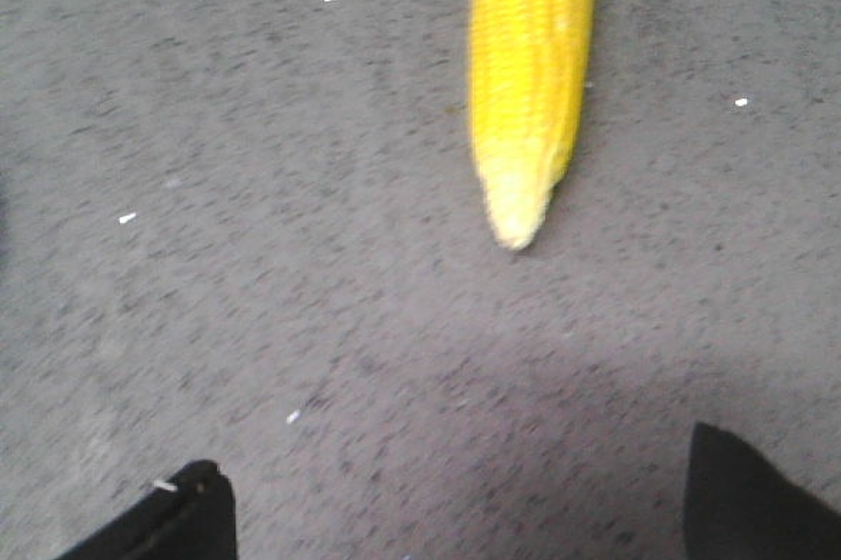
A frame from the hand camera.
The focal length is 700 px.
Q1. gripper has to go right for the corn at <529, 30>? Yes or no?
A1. Yes.

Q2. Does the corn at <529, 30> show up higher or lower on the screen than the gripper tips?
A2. Higher.

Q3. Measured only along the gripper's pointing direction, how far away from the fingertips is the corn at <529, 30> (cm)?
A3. Approx. 19.8 cm.

